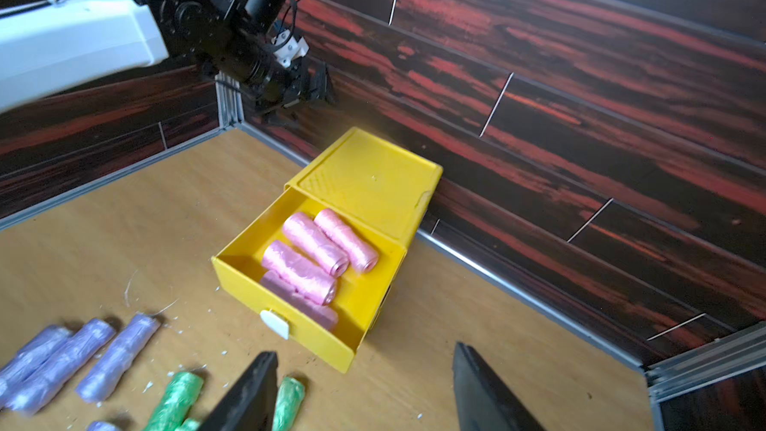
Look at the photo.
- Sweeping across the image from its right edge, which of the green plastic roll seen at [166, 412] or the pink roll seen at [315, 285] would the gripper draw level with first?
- The pink roll
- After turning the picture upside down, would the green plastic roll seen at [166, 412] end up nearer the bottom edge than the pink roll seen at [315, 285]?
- No
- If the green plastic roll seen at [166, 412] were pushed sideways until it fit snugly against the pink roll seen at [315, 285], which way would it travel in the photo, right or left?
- Right
